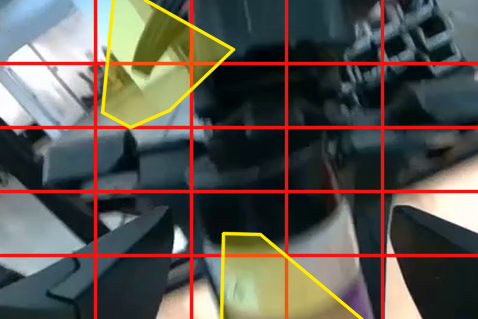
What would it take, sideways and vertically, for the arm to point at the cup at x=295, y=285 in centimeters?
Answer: 0.4 centimeters to the right, 1.7 centimeters down
